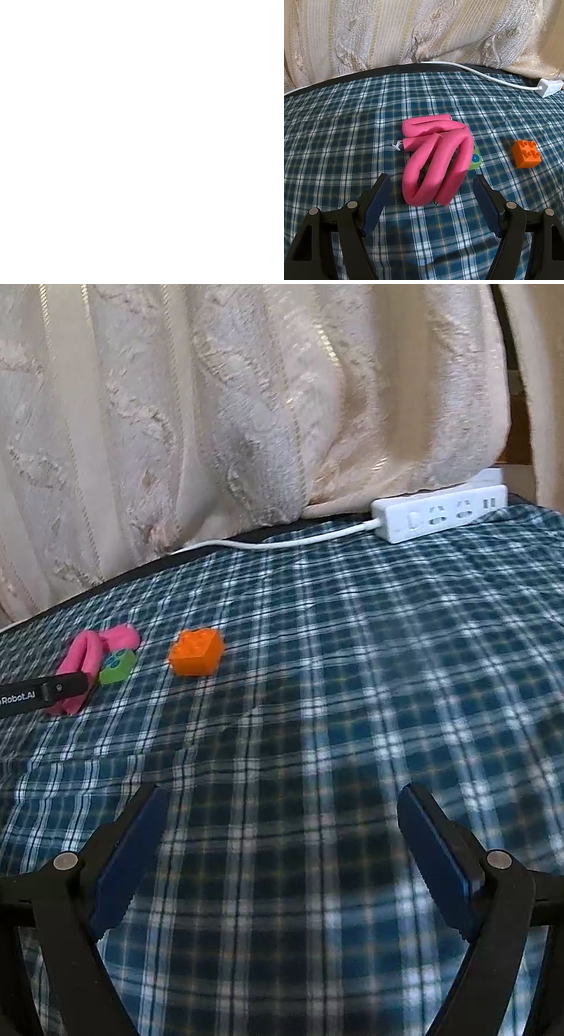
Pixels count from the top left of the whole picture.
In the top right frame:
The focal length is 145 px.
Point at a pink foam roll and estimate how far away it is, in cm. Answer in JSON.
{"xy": [437, 159], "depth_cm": 12.1}
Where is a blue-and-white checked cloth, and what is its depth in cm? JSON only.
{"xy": [337, 124], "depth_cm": 18.2}
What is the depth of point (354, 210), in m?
0.07
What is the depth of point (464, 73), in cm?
29.4
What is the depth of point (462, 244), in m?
0.10
